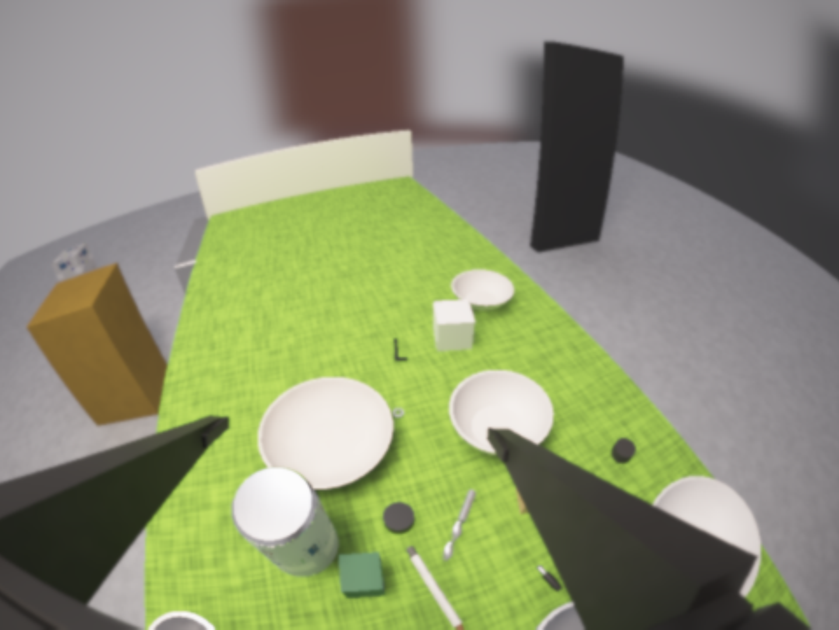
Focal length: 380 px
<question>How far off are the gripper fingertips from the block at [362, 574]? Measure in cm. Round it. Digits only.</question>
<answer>24</answer>
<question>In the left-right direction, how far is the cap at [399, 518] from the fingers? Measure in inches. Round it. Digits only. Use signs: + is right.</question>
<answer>1</answer>
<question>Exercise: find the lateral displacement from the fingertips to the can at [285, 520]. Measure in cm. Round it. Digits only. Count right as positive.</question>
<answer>-7</answer>
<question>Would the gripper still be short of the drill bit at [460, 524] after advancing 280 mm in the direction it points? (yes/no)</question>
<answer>no</answer>
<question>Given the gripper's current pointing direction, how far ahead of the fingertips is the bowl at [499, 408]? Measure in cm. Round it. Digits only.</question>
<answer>32</answer>
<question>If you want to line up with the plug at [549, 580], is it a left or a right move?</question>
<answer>right</answer>
